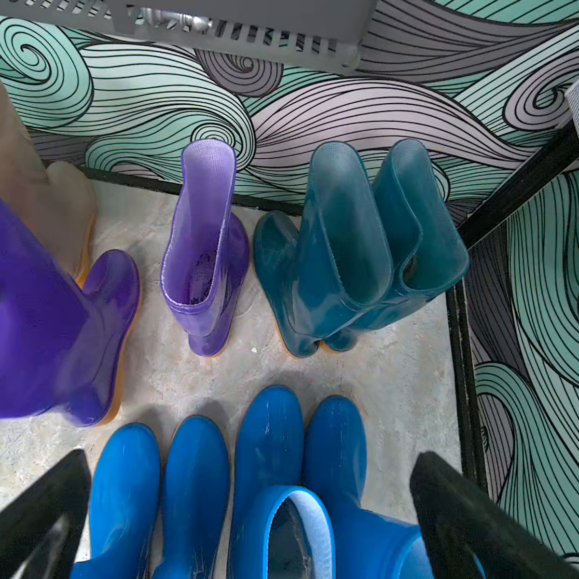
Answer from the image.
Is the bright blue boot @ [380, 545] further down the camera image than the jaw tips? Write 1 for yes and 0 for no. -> 1.
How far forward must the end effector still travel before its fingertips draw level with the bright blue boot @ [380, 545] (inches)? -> Roughly 2.5 inches ahead of the tips.
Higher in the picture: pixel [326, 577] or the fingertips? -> The fingertips are higher in the picture.
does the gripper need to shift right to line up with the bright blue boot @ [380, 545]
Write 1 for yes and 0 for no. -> 1
